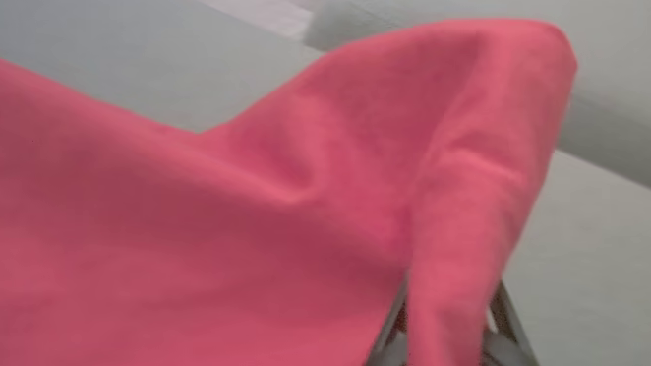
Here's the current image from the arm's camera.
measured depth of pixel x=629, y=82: 45.7 centimetres
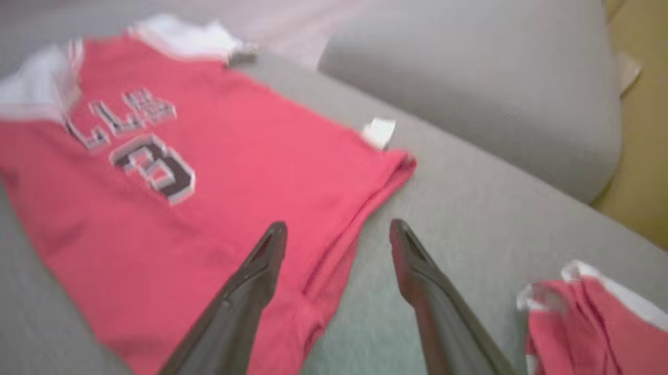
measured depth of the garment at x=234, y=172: 20.7 centimetres
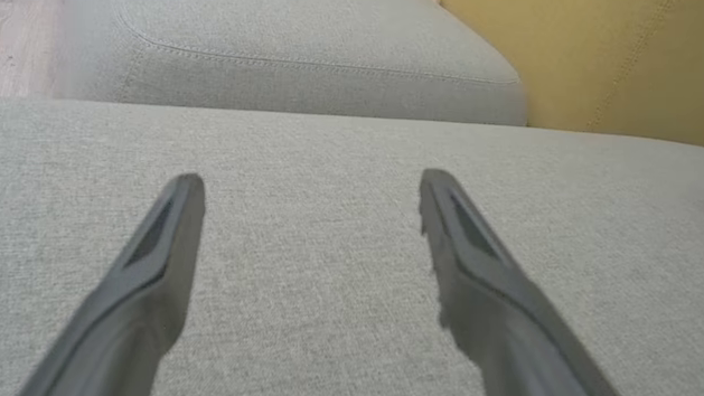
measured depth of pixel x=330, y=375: 20.3 centimetres
